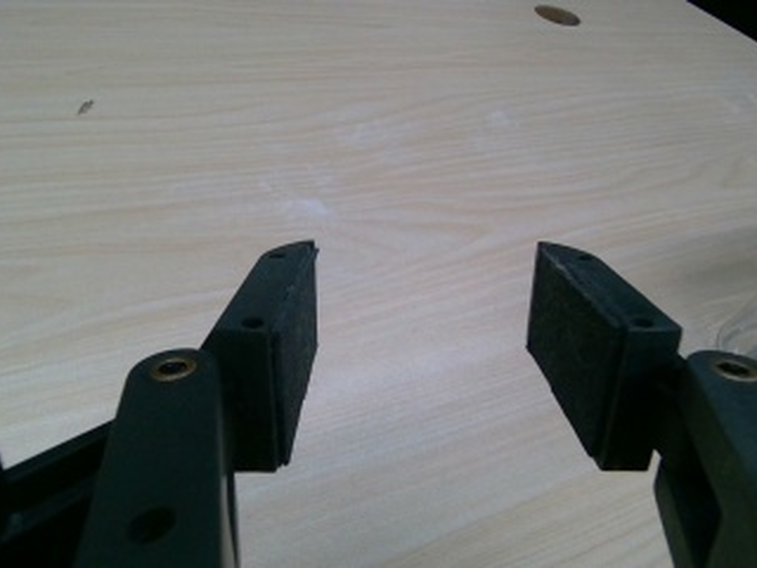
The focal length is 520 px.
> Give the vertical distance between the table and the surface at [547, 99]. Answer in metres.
0.000 meters
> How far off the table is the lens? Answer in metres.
0.181 meters
